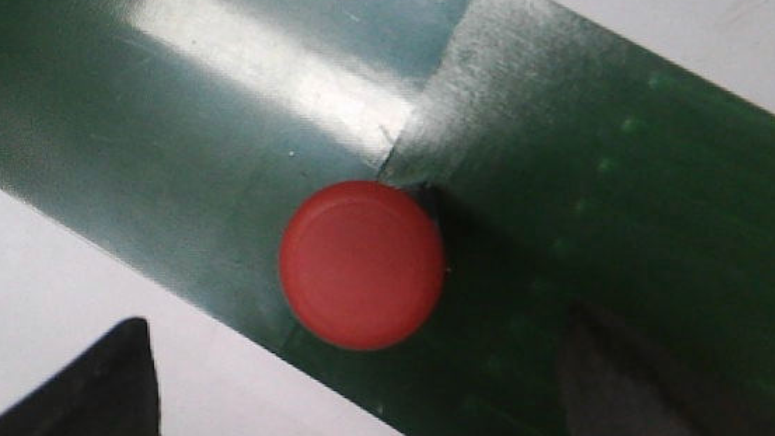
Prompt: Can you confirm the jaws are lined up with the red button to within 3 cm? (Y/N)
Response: Y

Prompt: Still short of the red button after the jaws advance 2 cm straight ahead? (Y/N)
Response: N

